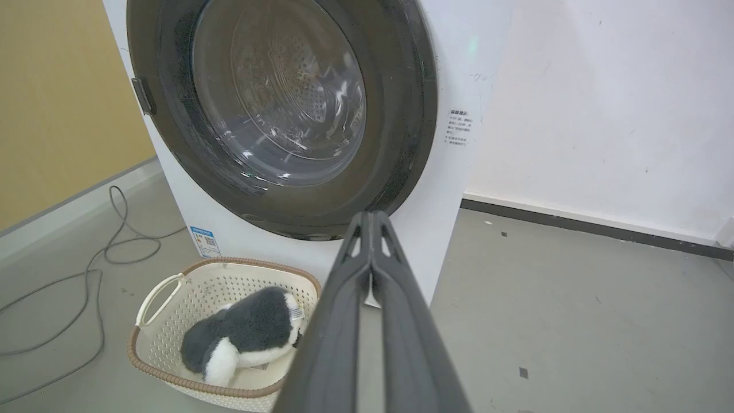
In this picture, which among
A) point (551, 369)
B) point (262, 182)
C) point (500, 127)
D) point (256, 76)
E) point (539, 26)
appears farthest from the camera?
point (500, 127)

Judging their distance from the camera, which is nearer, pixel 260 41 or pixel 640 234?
pixel 260 41

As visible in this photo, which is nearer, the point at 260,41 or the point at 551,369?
the point at 260,41

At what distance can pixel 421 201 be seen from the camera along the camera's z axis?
0.451 meters

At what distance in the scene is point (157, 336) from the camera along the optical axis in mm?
489

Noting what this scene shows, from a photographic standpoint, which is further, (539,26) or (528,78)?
(528,78)

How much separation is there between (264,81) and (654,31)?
85.4 centimetres

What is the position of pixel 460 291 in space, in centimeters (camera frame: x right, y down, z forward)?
(24.7, 22.4, 73.0)

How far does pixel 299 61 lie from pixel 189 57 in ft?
0.576

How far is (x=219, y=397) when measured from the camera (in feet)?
1.348

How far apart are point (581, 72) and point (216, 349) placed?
100.6 centimetres

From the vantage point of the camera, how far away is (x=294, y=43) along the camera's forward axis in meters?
0.401

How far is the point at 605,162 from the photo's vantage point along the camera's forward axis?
78.4cm

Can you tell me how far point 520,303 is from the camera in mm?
707

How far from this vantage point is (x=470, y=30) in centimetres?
30.6

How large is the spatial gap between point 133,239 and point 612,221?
4.966 ft

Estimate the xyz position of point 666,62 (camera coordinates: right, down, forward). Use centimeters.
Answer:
(70.7, -33.8, 61.4)

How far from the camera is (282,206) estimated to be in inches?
20.12

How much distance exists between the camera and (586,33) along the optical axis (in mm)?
630

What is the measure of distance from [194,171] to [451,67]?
47.6 centimetres

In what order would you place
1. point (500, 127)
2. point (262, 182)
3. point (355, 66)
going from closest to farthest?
point (355, 66) < point (262, 182) < point (500, 127)

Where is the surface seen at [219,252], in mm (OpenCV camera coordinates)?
(-372, 119, 706)

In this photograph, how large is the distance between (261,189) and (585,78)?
81.6 centimetres
